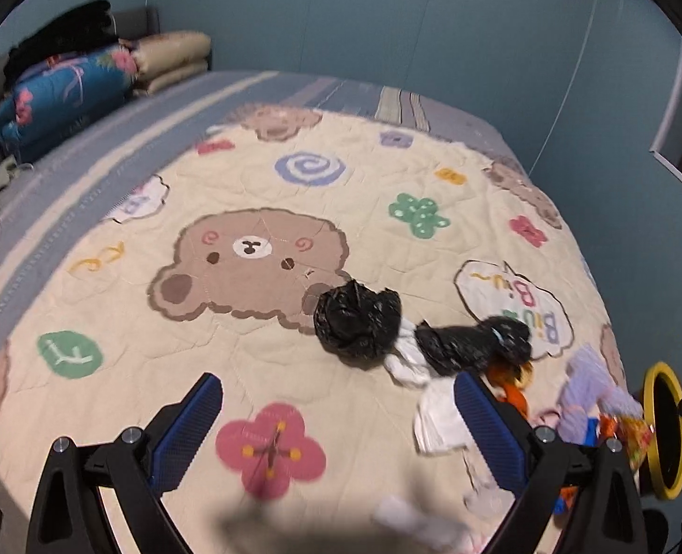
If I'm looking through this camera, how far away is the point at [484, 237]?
About 40.6 cm.
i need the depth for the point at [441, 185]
47.9 cm.
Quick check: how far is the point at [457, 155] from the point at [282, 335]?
Roughly 54.5 cm in a straight line.
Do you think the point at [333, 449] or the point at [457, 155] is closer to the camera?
The point at [333, 449] is closer.
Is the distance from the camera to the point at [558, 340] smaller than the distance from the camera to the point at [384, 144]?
Yes.
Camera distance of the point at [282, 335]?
Its depth is about 26.3 cm.
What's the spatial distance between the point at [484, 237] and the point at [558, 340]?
I get 19.3 cm.
